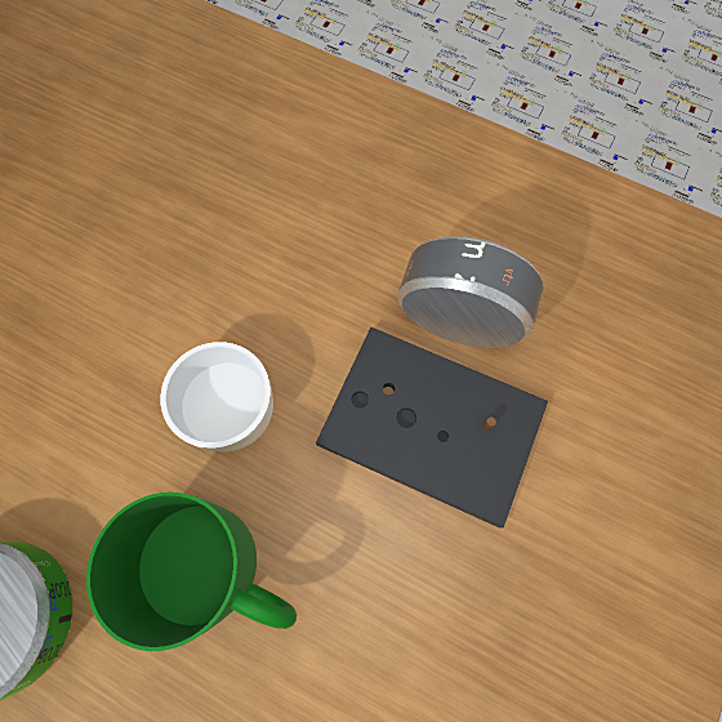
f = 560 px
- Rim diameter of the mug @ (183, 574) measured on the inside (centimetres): 7.0 centimetres
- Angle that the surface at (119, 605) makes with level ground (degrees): 89 degrees
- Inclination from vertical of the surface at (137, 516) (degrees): 1 degree
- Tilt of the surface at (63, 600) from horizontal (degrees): 90 degrees
